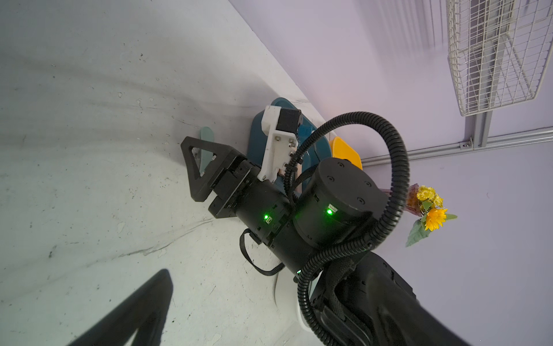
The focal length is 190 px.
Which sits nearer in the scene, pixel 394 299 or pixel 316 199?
pixel 394 299

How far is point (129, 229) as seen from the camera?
21.8 centimetres

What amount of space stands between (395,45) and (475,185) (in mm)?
551

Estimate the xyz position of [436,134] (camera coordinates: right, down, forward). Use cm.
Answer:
(57.1, -11.8, 67.4)

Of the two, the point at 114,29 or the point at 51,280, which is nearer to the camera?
the point at 51,280

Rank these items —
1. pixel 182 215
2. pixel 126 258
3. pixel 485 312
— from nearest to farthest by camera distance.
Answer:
pixel 126 258 → pixel 182 215 → pixel 485 312

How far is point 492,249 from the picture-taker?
1.906ft

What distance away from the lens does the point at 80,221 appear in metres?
0.19

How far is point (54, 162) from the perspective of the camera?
0.18m

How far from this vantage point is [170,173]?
0.850 ft

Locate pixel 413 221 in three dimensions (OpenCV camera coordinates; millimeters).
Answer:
(526, 176, 723)

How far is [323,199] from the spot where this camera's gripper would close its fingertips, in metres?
0.07

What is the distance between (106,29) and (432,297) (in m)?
0.98

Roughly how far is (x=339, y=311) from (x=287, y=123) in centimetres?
17.7

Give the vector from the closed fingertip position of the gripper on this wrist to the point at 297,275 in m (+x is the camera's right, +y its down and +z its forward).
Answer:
(0.024, 0.040, 0.083)

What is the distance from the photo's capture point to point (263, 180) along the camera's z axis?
21.2 cm

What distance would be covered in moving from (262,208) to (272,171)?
41 millimetres

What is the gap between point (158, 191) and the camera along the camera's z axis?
24.6cm

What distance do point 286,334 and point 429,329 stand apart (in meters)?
0.42

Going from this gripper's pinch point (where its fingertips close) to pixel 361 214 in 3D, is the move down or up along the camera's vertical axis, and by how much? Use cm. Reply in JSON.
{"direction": "up", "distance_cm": 2.0}

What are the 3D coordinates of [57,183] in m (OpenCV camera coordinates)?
(-0.201, 0.012, 0.181)

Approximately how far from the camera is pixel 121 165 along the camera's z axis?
0.22 m

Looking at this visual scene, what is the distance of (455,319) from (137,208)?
0.88m

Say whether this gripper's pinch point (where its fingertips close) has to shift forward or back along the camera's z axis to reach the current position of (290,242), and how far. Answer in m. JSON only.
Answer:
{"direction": "forward", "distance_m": 0.086}

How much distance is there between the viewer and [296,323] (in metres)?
0.42

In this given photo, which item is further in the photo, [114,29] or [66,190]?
[114,29]

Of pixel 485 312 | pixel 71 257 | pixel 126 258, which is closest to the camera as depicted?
pixel 71 257
